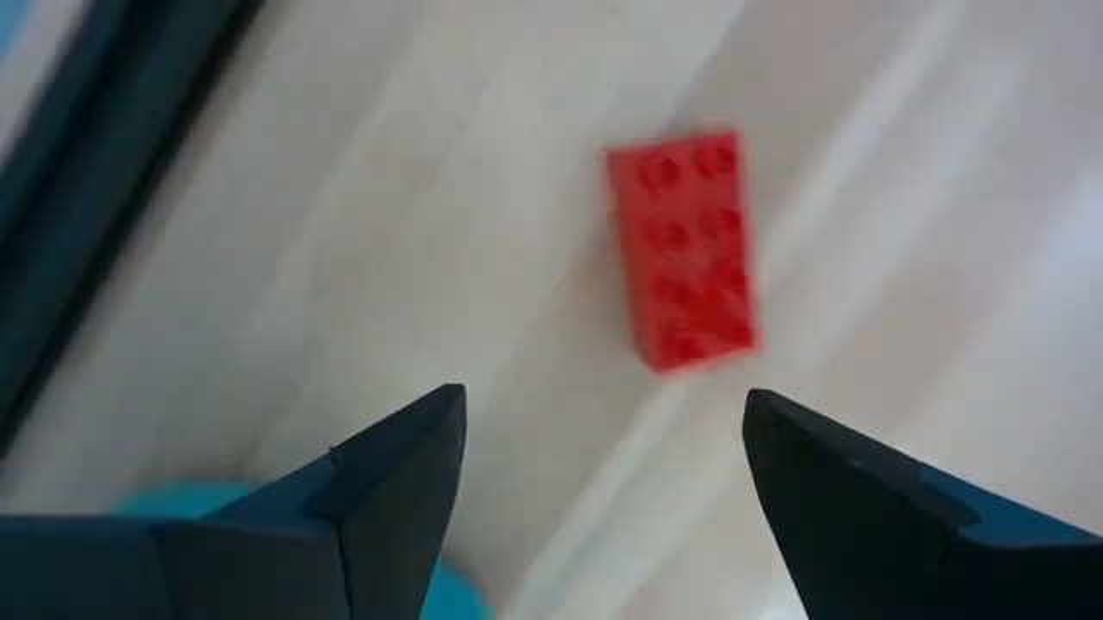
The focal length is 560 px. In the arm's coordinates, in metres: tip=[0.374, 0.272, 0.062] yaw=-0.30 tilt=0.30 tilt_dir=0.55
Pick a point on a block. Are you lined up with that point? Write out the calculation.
Block: at (685, 247)
Spot straight below the gripper: (550, 355)
Error right in the picture: about 0.033 m
Error up in the picture: about 0.032 m
Picture right, in the arm's axes = (cos(yaw), sin(yaw)) = (cos(-0.30), sin(-0.30)) = (0.955, -0.296)
Picture up, in the arm's axes = (-sin(yaw), cos(yaw)) = (0.296, 0.955)
Move = error right * picture right + error up * picture up = 0.033 * (0.955, -0.296) + 0.032 * (0.296, 0.955) = (0.041, 0.021) m
Goal = tip + move = (0.374, 0.272) + (0.041, 0.021) = (0.415, 0.293) m
Length of the move = sqrt(0.041^2 + 0.021^2) = 0.046 m
Lined up (within 0.02 m)? 0.046 >= 0.02, so no
